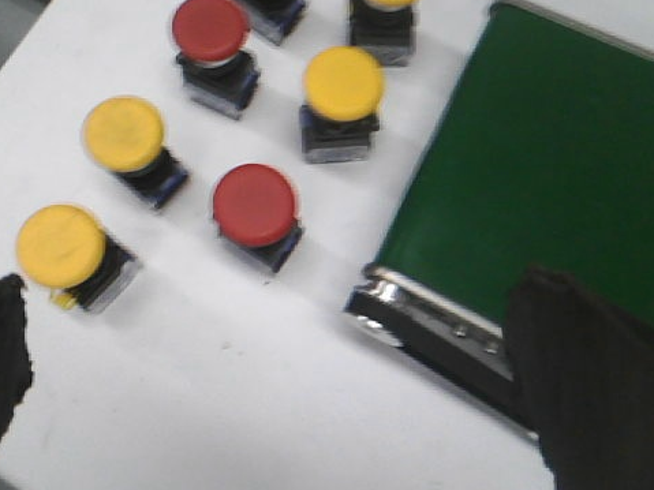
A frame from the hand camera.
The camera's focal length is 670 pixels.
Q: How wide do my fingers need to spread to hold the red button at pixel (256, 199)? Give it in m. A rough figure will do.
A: roughly 0.04 meters
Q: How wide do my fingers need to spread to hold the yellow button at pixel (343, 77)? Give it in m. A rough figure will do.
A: roughly 0.04 meters
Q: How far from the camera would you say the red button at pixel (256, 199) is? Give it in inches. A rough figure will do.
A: roughly 12 inches
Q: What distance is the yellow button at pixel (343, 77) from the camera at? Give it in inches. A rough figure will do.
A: roughly 12 inches
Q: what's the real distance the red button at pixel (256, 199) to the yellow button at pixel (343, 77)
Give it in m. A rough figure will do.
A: roughly 0.07 meters
